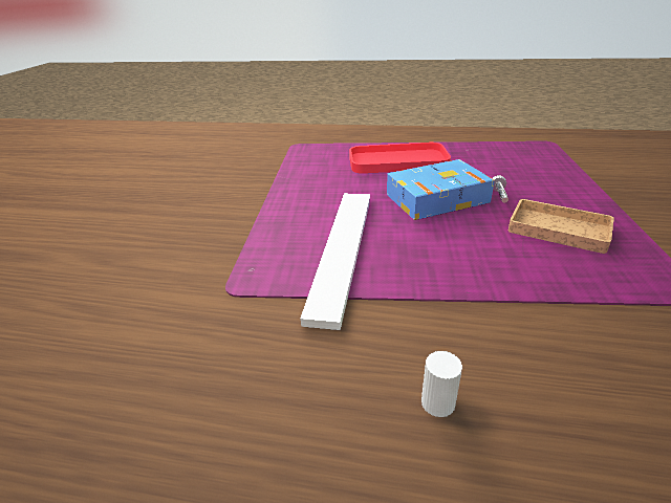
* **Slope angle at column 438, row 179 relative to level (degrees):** 0 deg
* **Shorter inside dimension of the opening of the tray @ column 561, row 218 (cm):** 4.1 cm
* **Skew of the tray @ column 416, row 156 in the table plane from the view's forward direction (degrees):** 89 deg
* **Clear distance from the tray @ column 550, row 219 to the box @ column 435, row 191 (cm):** 2.5 cm
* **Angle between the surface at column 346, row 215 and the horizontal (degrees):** 0 deg
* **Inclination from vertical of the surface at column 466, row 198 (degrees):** 0 deg
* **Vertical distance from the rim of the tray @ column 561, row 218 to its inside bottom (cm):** 0.9 cm
